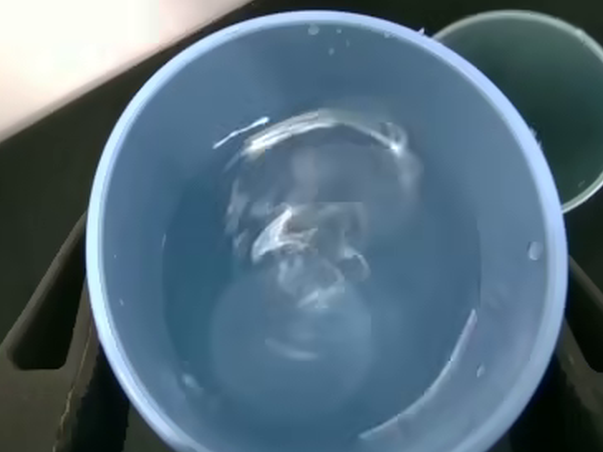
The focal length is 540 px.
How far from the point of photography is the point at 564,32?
184 mm

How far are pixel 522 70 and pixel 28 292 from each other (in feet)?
0.942

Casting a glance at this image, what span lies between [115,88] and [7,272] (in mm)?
134

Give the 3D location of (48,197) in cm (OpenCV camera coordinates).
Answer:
(-15.8, -1.8, 32.2)

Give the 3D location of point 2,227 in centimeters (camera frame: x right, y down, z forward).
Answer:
(-19.0, 0.1, 32.4)

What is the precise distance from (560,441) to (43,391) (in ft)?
0.247

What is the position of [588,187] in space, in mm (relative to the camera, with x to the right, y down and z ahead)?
(88, -12, 173)

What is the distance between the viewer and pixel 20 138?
0.336 meters

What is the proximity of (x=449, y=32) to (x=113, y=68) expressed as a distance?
8.65 inches

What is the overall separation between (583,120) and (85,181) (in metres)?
0.262

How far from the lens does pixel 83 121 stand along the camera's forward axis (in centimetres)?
32.9

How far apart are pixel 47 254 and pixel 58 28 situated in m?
0.131

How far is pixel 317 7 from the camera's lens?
0.308 meters

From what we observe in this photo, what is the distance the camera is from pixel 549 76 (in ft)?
0.669

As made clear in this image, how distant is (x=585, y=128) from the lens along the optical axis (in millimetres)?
203

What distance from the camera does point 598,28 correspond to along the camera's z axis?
11.00 inches

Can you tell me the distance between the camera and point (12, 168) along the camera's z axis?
332 millimetres

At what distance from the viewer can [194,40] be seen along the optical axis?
328 millimetres
